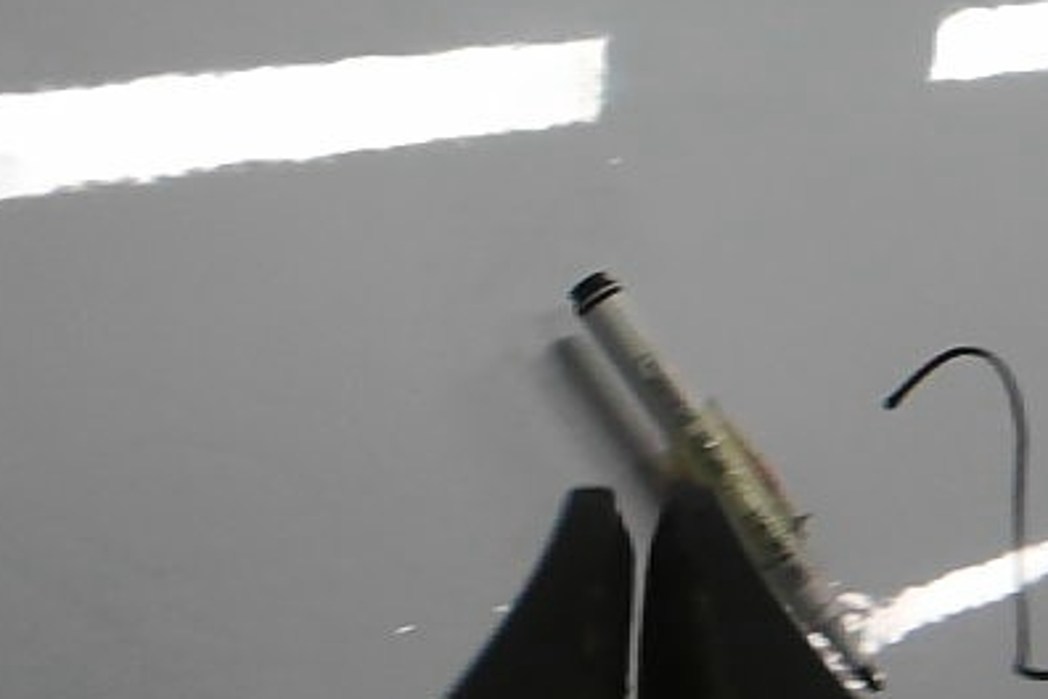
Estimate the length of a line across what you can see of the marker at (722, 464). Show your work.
Real size ≈ 13.9 cm
Opposite edges: (585, 282), (883, 677)
Size in pixels = sqrt((883 - 585)^2 + (677 - 282)^2) = 495 px
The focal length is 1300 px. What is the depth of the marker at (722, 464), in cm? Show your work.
Depth = focal length * real size / size in pixels = 1300 * 13.9 / 495 = 36.5 cm
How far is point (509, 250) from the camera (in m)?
0.387
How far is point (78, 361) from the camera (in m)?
0.319
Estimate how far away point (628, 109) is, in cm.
43.1
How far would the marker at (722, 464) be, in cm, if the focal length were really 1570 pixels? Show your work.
Depth = focal length * real size / size in pixels = 1570 * 13.9 / 495 = 44.1 cm
